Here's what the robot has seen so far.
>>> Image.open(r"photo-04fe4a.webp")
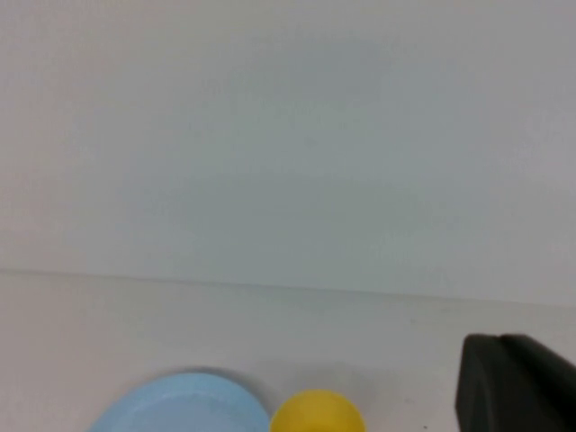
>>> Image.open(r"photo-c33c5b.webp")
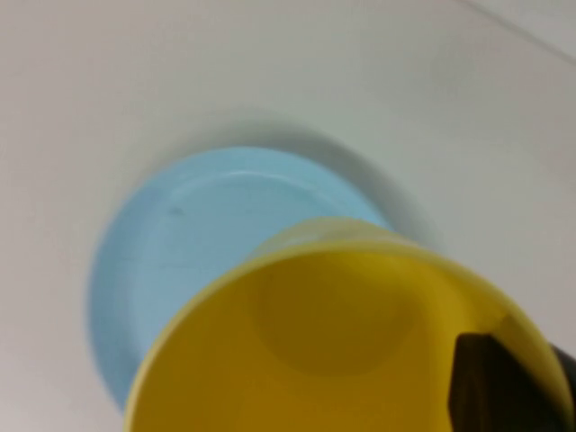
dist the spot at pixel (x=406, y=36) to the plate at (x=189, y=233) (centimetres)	17.9
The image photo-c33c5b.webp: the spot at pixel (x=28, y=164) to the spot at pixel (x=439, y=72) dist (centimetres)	26.1
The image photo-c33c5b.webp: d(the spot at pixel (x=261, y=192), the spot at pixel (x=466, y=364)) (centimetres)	23.3
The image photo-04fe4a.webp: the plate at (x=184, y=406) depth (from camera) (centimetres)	52.2
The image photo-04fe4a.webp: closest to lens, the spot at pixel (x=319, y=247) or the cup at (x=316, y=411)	cup at (x=316, y=411)
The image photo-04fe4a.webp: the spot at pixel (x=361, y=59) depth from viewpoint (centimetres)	44.8
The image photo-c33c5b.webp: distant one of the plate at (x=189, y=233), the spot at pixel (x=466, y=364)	plate at (x=189, y=233)
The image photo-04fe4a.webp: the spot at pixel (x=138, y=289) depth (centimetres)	63.3
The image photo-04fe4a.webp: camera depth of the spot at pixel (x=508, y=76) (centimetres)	43.9
